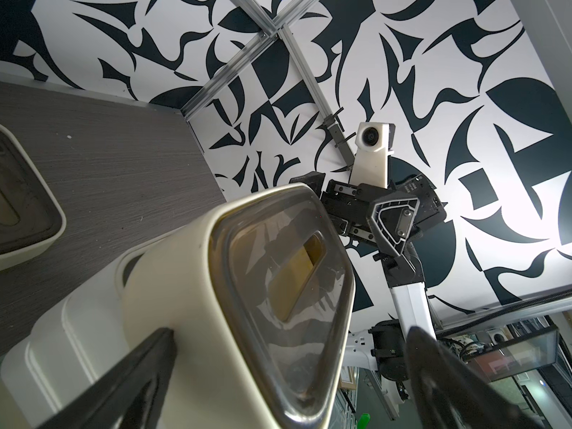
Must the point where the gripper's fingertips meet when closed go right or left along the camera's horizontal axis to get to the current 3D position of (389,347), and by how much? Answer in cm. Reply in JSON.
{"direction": "right", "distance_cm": 21.9}

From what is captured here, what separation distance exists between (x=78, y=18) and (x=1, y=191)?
353 millimetres

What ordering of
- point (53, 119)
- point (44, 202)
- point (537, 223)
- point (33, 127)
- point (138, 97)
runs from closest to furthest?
point (44, 202) → point (33, 127) → point (53, 119) → point (537, 223) → point (138, 97)

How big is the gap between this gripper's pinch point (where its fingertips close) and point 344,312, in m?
0.097

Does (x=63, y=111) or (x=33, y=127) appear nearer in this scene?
(x=33, y=127)

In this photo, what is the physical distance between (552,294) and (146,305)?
0.954m

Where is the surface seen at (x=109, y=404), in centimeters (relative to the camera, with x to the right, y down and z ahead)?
(-4.6, 4.7, 6.4)

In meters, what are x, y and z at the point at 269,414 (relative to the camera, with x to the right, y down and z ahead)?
(-0.006, 0.066, 0.087)

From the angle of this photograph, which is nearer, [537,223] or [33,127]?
[33,127]

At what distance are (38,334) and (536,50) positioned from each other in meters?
0.977

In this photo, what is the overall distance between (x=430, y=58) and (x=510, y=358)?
765 millimetres

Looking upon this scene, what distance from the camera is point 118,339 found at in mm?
140

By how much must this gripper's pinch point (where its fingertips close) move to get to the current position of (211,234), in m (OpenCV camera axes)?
(-0.030, -0.040, 0.001)

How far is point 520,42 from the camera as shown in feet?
1.873

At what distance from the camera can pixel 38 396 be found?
0.585 ft

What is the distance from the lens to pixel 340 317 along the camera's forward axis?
0.564 feet

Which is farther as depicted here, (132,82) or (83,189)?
(132,82)

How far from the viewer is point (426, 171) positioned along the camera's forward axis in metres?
0.703

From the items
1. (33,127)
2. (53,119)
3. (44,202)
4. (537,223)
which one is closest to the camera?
(44,202)

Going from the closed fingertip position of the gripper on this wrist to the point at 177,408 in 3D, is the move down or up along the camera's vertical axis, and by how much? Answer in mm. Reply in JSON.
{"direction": "down", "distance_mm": 25}

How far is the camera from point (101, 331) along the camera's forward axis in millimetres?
144

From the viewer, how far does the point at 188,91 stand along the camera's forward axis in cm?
84.1

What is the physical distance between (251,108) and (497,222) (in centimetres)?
82.4

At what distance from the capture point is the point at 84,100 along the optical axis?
1.867ft

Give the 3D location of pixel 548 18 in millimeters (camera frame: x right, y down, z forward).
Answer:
(588, -413, 526)

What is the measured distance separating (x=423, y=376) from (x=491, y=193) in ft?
2.558

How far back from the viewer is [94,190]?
1.653ft
